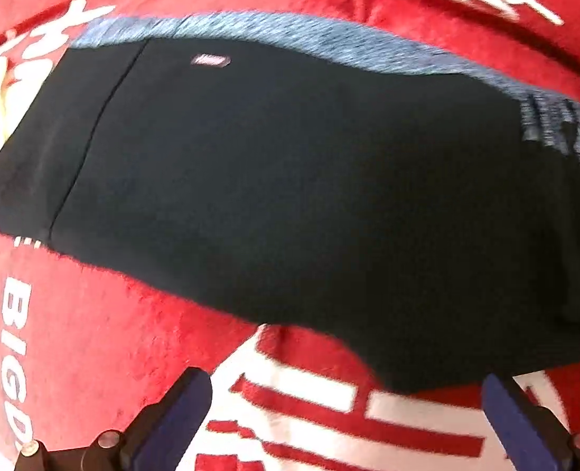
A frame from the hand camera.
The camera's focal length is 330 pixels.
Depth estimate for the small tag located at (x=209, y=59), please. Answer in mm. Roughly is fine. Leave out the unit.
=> 211
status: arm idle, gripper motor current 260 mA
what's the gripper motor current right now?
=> the gripper motor current is 260 mA.
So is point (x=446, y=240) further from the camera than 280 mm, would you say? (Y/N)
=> N
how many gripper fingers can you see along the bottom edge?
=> there are two gripper fingers in view.
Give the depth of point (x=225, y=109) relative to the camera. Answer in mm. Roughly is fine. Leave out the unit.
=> 200
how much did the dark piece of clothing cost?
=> i can't tell its price from the photo.
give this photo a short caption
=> black cloth item on red printed fabric
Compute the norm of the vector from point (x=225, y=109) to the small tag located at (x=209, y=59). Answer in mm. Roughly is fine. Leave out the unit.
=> 52
